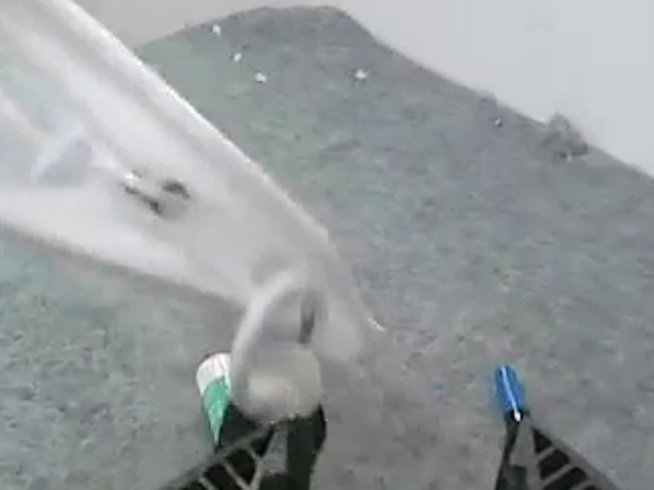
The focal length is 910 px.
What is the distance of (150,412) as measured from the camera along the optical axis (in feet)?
1.238

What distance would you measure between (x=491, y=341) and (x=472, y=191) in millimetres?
127

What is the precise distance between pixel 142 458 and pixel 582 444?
174 mm

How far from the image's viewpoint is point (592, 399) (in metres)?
0.381

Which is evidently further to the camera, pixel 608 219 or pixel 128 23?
pixel 128 23

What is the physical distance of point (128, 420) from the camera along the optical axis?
37.3 cm

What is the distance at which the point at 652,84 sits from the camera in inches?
21.06

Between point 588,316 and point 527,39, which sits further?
point 527,39

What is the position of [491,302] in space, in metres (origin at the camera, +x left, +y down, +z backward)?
(-0.079, 0.028, -0.434)

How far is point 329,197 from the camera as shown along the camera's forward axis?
508 mm

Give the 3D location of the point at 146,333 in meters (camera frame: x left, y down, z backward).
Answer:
(0.081, 0.040, -0.417)

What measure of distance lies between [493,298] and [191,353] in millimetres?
145

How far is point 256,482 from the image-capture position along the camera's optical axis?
4.56 inches

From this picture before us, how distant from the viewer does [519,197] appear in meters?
0.509

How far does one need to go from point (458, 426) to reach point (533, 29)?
1.056ft

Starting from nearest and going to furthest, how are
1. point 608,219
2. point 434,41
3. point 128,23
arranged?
point 608,219, point 434,41, point 128,23

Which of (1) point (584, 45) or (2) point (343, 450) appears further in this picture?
(1) point (584, 45)

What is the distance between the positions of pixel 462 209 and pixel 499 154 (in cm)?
6.7

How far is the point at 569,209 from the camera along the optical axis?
500 millimetres

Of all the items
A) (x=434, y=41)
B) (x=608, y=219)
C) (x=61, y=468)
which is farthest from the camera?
(x=434, y=41)

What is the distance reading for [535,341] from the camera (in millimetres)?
410

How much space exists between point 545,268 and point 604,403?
9.5 centimetres

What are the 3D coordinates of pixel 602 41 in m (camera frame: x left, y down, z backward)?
(-0.169, -0.125, -0.554)
